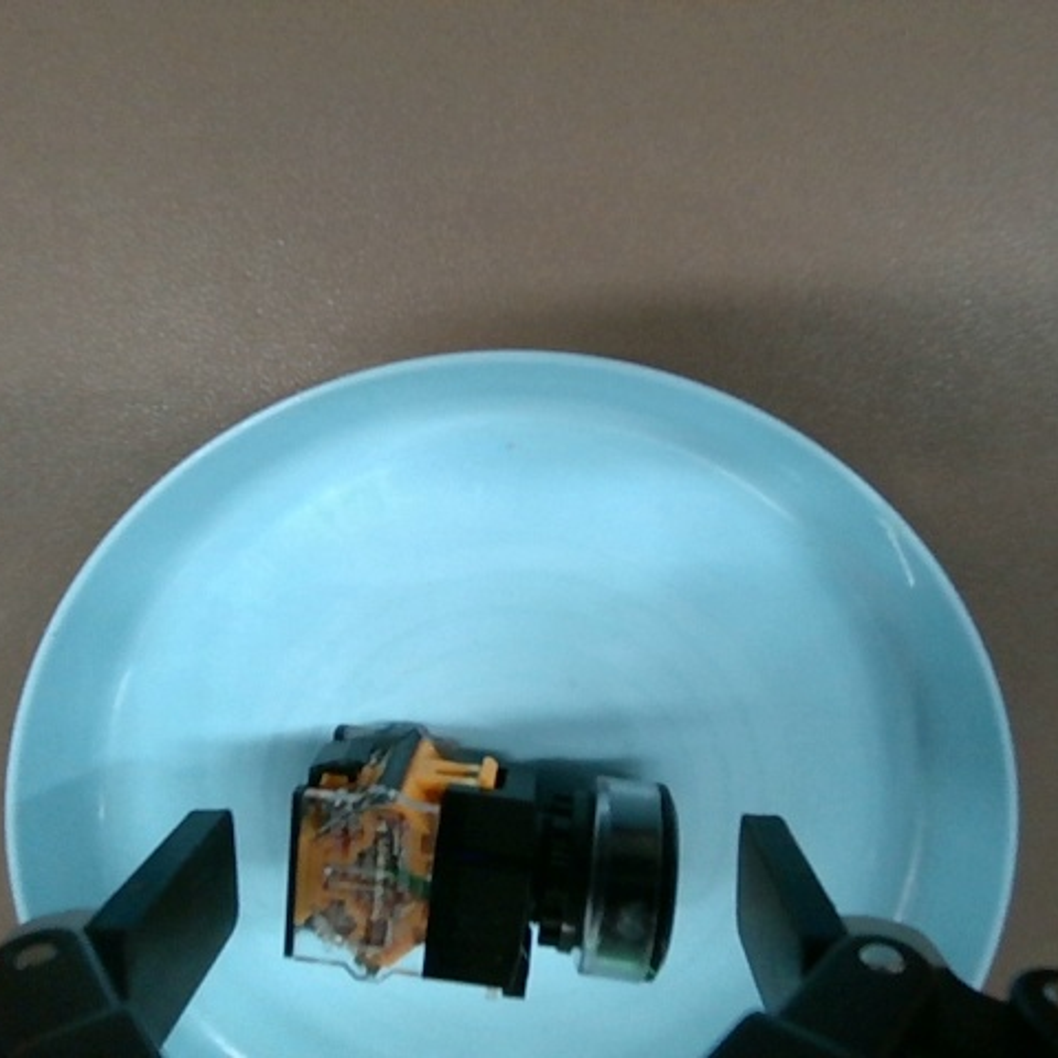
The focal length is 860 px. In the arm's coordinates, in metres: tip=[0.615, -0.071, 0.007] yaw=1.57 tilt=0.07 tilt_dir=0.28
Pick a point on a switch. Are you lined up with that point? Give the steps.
Switch: at (481, 882)
Where the gripper would land: (486, 861)
Error right in the picture ≈ 0.000 m
Error up in the picture ≈ 0.007 m, after correcting for the viewing angle (in raw pixels, the point is below the landing spot)
Picture right, in the arm's axes = (cos(yaw), sin(yaw)) = (cos(1.57), sin(1.57)) = (0.001, 1.000)
Picture up, in the arm's axes = (-sin(yaw), cos(yaw)) = (-1.000, 0.001)
Move = error right · picture right + error up · picture up = 0.000 · (0.001, 1.000) + 0.007 · (-1.000, 0.001) = (-0.007, 0.000) m
Goal = tip + move = (0.615, -0.071) + (-0.007, 0.000) = (0.608, -0.071) m
Distance to move = √((-0.007)² + 0.000²) = 0.007 m
Lined up (within 0.02 m)? 0.007 < 0.02, so yes
